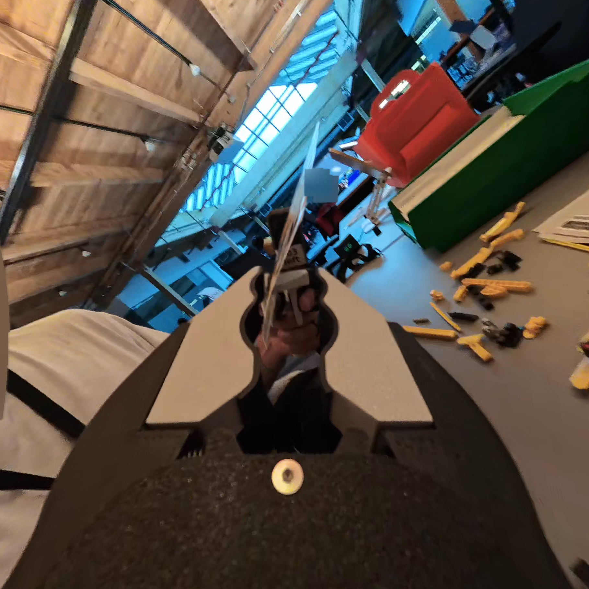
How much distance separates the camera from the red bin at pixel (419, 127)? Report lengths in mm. Somewhere near 867 millimeters.
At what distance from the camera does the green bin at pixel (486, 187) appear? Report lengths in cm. The camera is 41.3 centimeters from the green bin at pixel (486, 187).
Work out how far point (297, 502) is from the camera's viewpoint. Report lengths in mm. About 46 millimeters from the camera.
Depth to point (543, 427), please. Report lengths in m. Its depth is about 0.184 meters.
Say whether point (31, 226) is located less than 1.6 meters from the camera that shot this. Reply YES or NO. NO
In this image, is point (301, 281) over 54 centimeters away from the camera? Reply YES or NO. NO
